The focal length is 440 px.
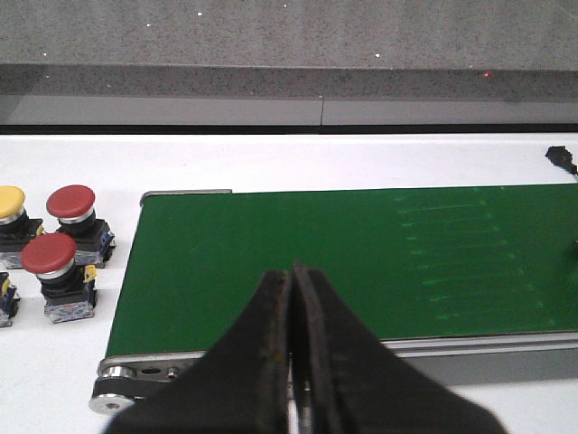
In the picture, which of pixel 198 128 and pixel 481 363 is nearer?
pixel 481 363

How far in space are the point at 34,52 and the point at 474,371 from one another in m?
0.56

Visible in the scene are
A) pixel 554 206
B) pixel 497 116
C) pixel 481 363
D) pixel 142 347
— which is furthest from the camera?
pixel 497 116

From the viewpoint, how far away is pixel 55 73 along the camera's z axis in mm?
510

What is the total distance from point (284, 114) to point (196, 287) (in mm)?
304

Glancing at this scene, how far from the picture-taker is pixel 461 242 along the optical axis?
359 millimetres

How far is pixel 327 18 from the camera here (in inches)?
24.29

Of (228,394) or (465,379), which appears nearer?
(228,394)

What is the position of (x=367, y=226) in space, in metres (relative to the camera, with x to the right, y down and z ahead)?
(0.065, 0.025, 0.370)

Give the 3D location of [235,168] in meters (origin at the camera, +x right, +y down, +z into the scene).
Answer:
(-0.065, -0.034, 0.525)

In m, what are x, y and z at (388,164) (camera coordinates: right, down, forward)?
(0.121, -0.040, 0.540)

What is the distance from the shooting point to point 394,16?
625 mm

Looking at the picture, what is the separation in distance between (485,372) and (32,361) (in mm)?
346

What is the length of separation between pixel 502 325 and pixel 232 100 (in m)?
0.38

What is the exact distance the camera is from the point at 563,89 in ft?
1.80

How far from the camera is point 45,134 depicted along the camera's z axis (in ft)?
1.85

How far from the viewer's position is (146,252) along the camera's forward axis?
34.4cm

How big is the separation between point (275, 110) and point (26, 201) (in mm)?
297

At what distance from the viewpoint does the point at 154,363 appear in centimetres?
28.2

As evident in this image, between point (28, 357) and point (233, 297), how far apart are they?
6.91 inches

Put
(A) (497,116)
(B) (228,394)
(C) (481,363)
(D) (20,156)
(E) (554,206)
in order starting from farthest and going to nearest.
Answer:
(A) (497,116)
(D) (20,156)
(E) (554,206)
(C) (481,363)
(B) (228,394)

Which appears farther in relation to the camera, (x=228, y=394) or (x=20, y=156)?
(x=20, y=156)

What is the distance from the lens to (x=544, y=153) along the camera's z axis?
0.56 m
